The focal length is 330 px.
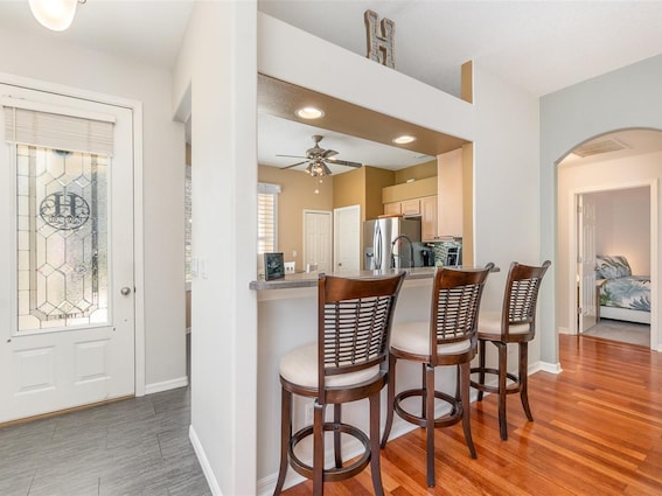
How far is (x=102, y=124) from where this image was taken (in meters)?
2.72

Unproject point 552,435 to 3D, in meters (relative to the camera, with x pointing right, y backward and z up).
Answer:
(1.50, -2.19, -1.26)

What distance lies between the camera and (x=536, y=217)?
3392mm

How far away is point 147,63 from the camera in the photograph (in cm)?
286

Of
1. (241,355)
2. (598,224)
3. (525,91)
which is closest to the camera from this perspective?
(241,355)

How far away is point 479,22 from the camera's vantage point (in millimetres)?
2312

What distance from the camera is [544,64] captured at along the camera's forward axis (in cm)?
287

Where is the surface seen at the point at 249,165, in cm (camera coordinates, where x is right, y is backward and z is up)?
(-37, -153, 38)

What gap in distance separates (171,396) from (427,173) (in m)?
5.17

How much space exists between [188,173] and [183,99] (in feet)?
6.40

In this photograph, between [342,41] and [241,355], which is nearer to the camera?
[241,355]

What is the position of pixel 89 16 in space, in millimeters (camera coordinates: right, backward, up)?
(-1624, -2285, 1557)

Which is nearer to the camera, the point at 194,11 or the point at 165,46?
the point at 194,11

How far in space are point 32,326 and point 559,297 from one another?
20.7 ft

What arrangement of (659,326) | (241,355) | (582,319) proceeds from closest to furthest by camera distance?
1. (241,355)
2. (659,326)
3. (582,319)

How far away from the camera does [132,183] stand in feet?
9.36

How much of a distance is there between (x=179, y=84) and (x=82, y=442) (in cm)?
263

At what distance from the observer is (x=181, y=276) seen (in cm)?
311

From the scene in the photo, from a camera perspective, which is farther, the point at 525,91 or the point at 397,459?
the point at 525,91

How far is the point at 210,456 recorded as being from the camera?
71.1 inches

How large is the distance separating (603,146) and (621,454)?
353cm

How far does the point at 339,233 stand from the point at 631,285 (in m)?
5.04

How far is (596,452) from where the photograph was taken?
6.57 ft
